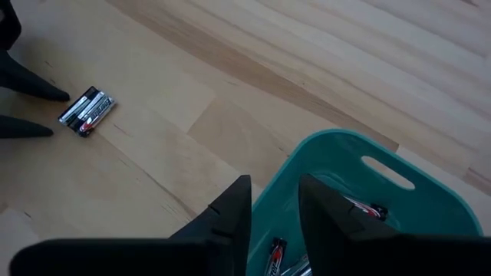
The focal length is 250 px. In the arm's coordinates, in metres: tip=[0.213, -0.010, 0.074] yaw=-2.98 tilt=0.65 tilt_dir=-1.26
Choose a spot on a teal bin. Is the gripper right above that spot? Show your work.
Teal bin: at (428, 211)
Going straight down, the gripper lands at: (273, 188)
Gap right in the picture ≈ 0.091 m
Gap up in the picture ≈ -0.013 m
Picture right, in the arm's axes = (cos(yaw), sin(yaw)) = (cos(-2.98), sin(-2.98)) = (-0.987, -0.161)
Picture up, in the arm's axes = (-sin(yaw), cos(yaw)) = (0.161, -0.987)
Move = gap right × picture right + gap up × picture up = 0.091 × (-0.987, -0.161) + (-0.013) × (0.161, -0.987) = (-0.092, -0.002) m
New position = tip + move = (0.213, -0.010) + (-0.092, -0.002) = (0.121, -0.012) m
Distance to move = √((-0.092)² + (-0.002)²) = 0.092 m
Lined up (within 0.02 m)? 0.092 ≥ 0.02, so no
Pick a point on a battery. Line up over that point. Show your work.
Battery: at (89, 108)
Going straight down, the gripper lands at: (273, 188)
Gap right in the picture ≈ -0.166 m
Gap up in the picture ≈ 0.077 m
Picture right, in the arm's axes = (cos(yaw), sin(yaw)) = (cos(-2.98), sin(-2.98)) = (-0.987, -0.161)
Picture up, in the arm's axes = (-sin(yaw), cos(yaw)) = (0.161, -0.987)
Move = gap right × picture right + gap up × picture up = -0.166 × (-0.987, -0.161) + 0.077 × (0.161, -0.987) = (0.176, -0.049) m
New position = tip + move = (0.213, -0.010) + (0.176, -0.049) = (0.389, -0.059) m
Distance to move = √(0.176² + (-0.049)²) = 0.183 m
Lined up to begin with (within 0.02 m)? 0.183 ≥ 0.02, so no
